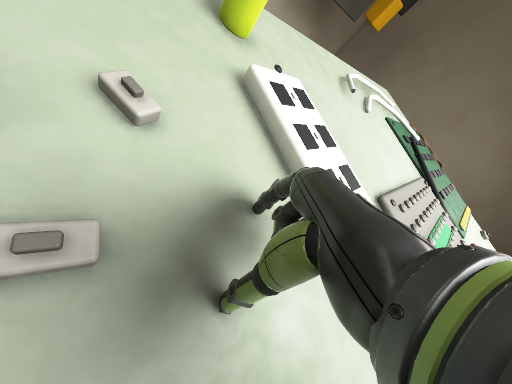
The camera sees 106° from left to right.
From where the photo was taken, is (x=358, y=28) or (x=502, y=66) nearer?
(x=502, y=66)

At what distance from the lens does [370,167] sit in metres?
0.496

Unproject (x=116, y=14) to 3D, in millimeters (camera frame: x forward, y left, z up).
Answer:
(230, 165, 209)

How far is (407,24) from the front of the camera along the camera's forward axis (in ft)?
7.653

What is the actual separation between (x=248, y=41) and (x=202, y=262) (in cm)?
44.2

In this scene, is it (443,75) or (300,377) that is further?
(443,75)

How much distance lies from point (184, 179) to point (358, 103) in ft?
2.450

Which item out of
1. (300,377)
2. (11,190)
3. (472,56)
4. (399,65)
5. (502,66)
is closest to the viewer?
(11,190)

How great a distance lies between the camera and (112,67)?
19.7 cm

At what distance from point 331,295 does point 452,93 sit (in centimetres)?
316.2

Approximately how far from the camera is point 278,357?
0.169 metres

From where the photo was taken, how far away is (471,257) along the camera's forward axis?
5.4 cm

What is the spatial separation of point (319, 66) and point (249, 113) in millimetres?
481

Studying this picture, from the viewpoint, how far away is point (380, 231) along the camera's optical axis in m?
0.073

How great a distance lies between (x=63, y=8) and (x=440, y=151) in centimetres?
314.2

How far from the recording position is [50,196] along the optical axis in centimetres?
12.9

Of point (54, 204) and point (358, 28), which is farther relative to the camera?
point (358, 28)

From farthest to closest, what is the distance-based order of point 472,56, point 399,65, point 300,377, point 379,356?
point 399,65 > point 472,56 > point 300,377 > point 379,356

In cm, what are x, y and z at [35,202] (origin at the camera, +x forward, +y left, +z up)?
(12.4, 14.0, -0.7)

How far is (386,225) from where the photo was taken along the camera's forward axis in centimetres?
7.6

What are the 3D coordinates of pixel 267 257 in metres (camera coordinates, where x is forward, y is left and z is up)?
(0.109, -0.006, -0.037)

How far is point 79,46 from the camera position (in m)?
0.187

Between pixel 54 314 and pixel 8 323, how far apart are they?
17mm
